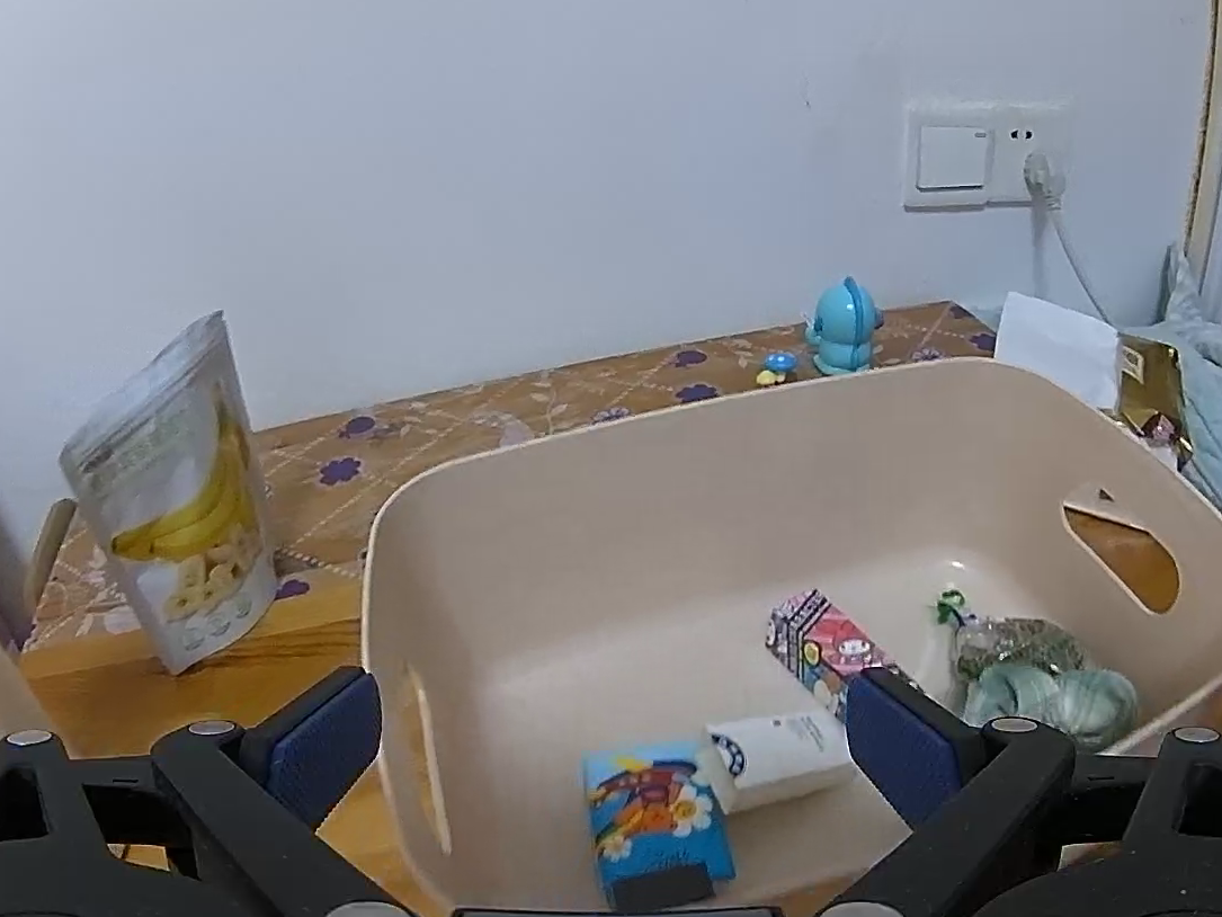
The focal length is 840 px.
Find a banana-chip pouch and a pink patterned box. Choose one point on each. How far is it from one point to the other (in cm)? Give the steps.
Banana-chip pouch: at (178, 508), depth: about 36.9 cm
Pink patterned box: at (827, 642), depth: about 35.1 cm
Offset in the image plane: about 30.9 cm
Depth offset = 36.9 - 35.1 = 1.8 cm
Straight-line distance = sqrt(offset in the image plane^2 + depth offset^2) = sqrt(30.9^2 + 1.8^2) = 31.0 cm
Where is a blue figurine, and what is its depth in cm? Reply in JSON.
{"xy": [848, 328], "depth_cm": 56.4}
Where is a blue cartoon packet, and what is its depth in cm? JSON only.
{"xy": [657, 822], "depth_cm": 28.7}
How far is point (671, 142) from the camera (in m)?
0.563
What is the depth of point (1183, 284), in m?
0.717
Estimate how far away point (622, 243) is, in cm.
59.6
